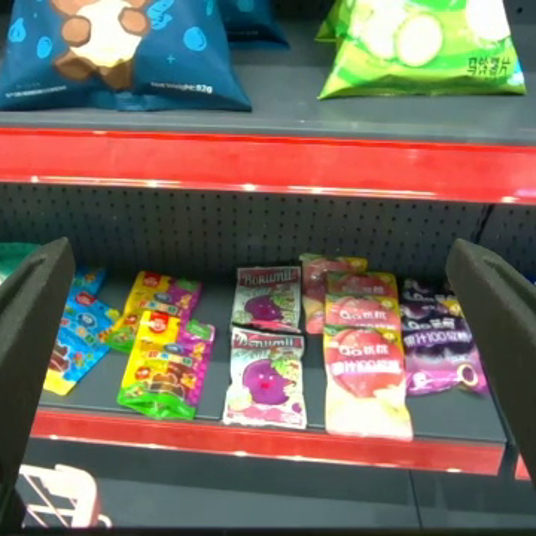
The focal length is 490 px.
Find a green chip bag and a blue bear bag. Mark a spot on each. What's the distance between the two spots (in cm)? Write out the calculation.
Green chip bag: pixel (425, 46), depth ≈ 38.8 cm
Blue bear bag: pixel (113, 54), depth ≈ 35.9 cm
Gap across the image ≈ 24.0 cm
Depth gap = 38.8 − 35.9 = 2.9 cm
Straight-line distance = √(gap across the image² + depth gap²) = √(24.0² + 2.9²) = 24.2 cm
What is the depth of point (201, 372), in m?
0.71
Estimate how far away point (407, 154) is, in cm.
35.7
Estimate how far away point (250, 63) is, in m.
0.48
